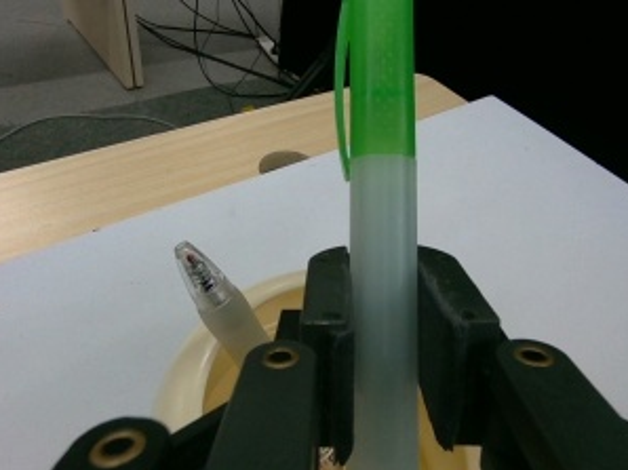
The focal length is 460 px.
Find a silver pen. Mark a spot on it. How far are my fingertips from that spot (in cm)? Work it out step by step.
Where the fingertips would meet: pixel (380, 283), depth ≈ 11.4 cm
Silver pen: pixel (234, 325), depth ≈ 11.2 cm
Ahead = object depth - fingertip depth = 11.2 - 11.4 = -0.2 cm
Right of the fingertips ≈ -3.6 cm
Down from the fingertips ≈ 1.0 cm
Straight-line distance = √(ahead² + right² + down²) = √((-0.2)² + (-3.6)² + 1.0²) = 3.7 cm
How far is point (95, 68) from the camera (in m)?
1.551
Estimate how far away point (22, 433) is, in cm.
18.5
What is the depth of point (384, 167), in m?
0.096
